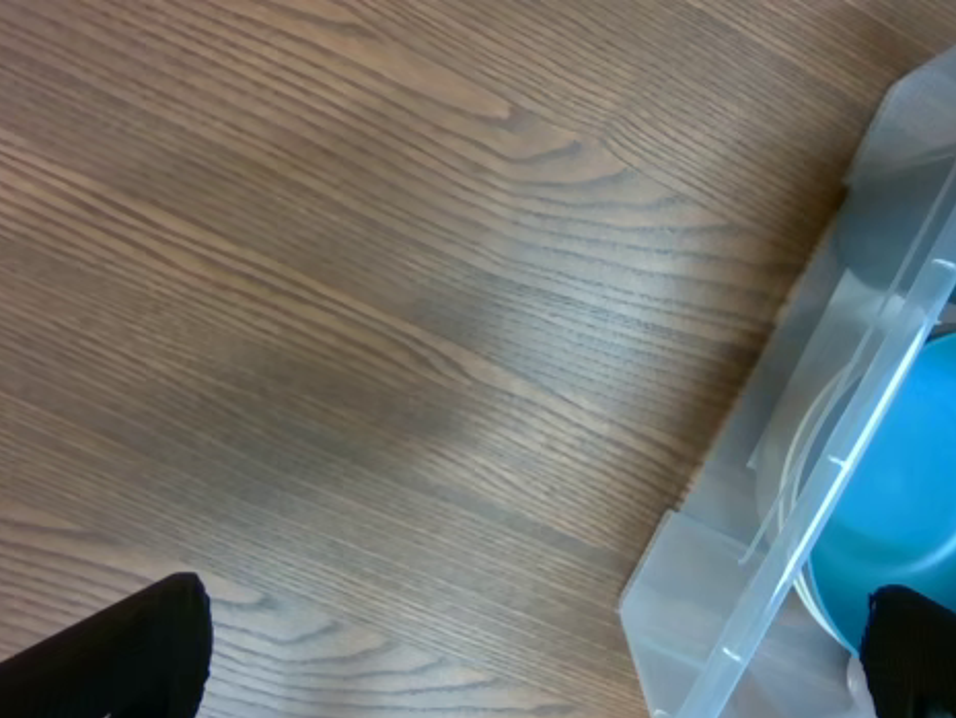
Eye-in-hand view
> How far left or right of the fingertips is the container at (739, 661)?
72 mm right to line up with the container at (739, 661).
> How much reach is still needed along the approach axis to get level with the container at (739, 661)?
100 mm or so.
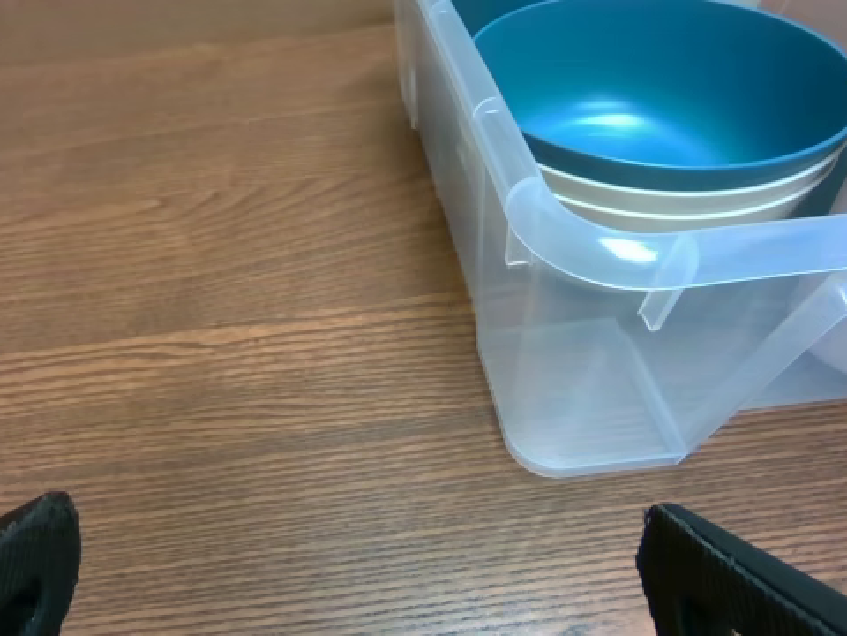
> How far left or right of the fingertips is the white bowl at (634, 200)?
106 mm right to line up with the white bowl at (634, 200).
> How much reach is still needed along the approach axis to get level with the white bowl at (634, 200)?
150 mm or so.
